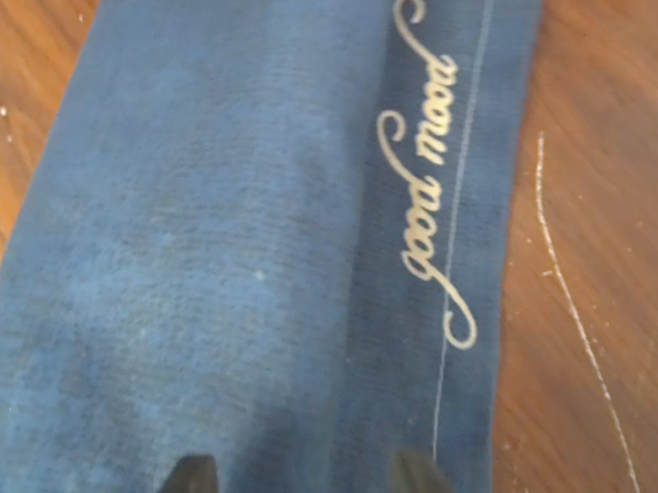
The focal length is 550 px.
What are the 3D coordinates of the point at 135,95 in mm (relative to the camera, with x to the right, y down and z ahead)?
(-62, -45, 164)

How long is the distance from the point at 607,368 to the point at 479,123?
0.09 metres

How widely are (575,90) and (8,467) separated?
0.22 metres

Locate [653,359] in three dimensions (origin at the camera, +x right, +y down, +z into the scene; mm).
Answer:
(106, 33, 204)

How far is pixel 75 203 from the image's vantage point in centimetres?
15.4

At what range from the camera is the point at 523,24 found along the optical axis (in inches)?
8.60

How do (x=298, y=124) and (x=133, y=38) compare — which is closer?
(x=298, y=124)

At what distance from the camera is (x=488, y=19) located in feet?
0.71

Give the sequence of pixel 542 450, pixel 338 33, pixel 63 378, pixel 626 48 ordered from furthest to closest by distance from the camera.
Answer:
1. pixel 626 48
2. pixel 542 450
3. pixel 338 33
4. pixel 63 378

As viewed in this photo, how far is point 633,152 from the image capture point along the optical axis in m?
0.22

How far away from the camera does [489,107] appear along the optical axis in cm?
21.0

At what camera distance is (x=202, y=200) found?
142mm

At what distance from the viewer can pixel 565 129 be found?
21.6 centimetres

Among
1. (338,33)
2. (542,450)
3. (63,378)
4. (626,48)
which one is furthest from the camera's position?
(626,48)

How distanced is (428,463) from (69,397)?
92 millimetres

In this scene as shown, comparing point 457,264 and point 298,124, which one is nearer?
point 298,124

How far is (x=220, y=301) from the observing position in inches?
5.22

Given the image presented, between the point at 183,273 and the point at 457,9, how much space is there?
0.15 metres

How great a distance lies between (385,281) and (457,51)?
8.9 centimetres

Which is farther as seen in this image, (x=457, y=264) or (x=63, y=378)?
(x=457, y=264)

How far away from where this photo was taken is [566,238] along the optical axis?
20.7cm

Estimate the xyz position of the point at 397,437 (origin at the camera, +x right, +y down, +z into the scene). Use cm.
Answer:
(1.9, 5.2, 17.7)
